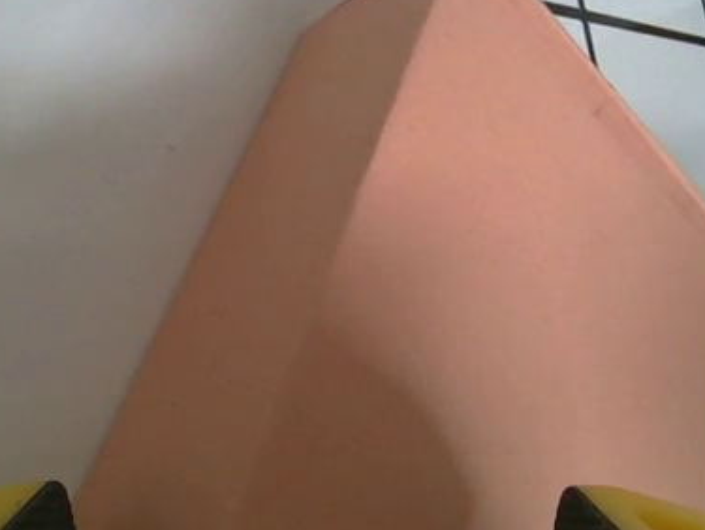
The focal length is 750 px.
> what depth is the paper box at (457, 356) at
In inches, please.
approx. 4.5 in
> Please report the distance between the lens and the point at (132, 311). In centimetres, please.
approx. 11.8 cm
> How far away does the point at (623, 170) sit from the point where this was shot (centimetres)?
approx. 15.0 cm
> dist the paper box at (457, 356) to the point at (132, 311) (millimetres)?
approx. 52 mm
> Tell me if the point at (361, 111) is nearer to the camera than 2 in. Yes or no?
no
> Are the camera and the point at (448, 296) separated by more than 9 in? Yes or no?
no
